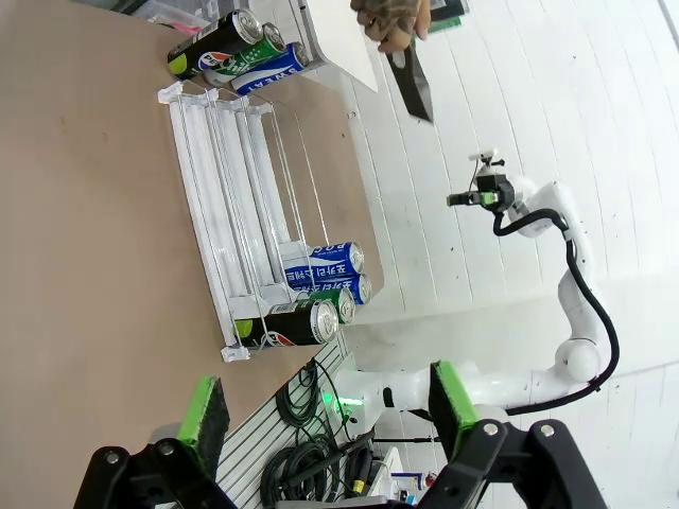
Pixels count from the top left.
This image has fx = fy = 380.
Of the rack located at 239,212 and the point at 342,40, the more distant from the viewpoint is the point at 342,40.
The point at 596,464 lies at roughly 1.82 m from the camera.
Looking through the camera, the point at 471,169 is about 1.87 m away.
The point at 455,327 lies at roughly 2.04 m from the camera.
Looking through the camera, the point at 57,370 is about 0.28 m away.
